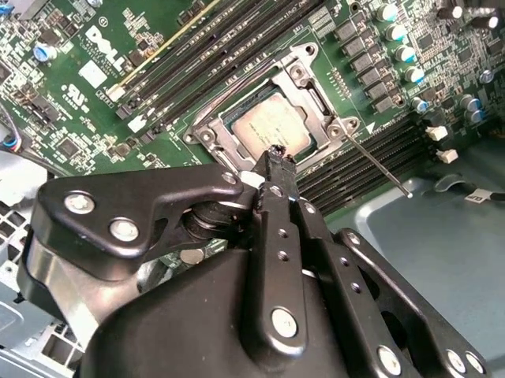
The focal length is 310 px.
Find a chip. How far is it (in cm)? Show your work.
Location: (272, 122)
Edges: (247, 149), (299, 114)
Size in the image = √((299 - 247)² + (149 - 114)²) = 63 px
True size ≈ 4.0 cm
Distance from the camera = focal length × true size / size in the image = 310 × 4.0 / 63 = 19.7 cm
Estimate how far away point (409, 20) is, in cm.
17.7
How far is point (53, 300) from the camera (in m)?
0.075
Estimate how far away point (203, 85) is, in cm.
19.2
